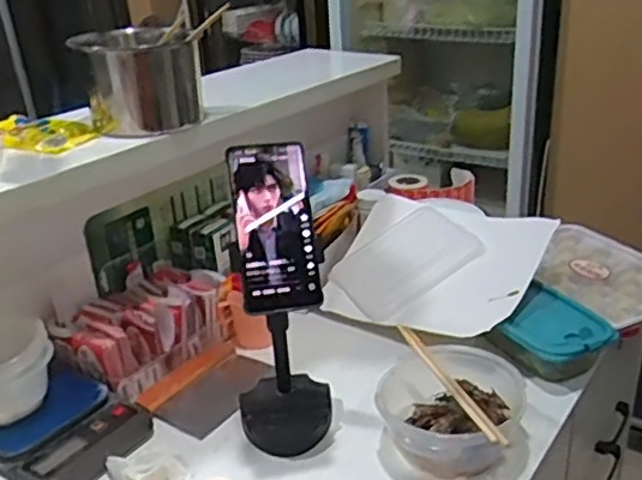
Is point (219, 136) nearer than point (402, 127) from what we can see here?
Yes

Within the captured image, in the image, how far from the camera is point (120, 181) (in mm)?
862

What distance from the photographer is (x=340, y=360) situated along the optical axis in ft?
3.09

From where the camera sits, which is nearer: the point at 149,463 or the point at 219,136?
the point at 149,463

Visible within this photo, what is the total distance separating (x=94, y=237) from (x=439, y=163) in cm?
150.1

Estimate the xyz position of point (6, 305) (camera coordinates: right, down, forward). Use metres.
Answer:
(-0.387, 0.081, 0.875)

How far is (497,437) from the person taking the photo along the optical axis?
0.62m

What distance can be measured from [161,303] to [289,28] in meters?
1.58

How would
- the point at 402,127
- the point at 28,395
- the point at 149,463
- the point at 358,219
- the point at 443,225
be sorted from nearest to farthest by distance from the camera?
the point at 149,463, the point at 28,395, the point at 443,225, the point at 358,219, the point at 402,127

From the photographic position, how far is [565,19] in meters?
1.80

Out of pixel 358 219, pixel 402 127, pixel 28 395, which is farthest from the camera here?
pixel 402 127

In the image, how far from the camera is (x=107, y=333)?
0.81m

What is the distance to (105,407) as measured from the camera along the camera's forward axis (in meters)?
0.78

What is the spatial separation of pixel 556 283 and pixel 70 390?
661mm

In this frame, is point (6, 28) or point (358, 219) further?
point (6, 28)

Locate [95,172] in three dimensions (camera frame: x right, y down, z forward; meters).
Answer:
(-0.249, -0.074, 0.786)

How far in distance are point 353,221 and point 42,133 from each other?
500mm

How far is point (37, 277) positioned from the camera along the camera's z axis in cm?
88.5

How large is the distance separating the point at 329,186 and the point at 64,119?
1.342 feet

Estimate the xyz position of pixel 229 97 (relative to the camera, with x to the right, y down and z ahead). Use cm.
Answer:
(-18.4, -28.8, 143.6)

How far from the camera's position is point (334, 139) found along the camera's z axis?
132.3 centimetres

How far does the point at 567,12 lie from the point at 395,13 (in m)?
0.56

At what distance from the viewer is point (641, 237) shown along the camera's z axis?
87.88 inches
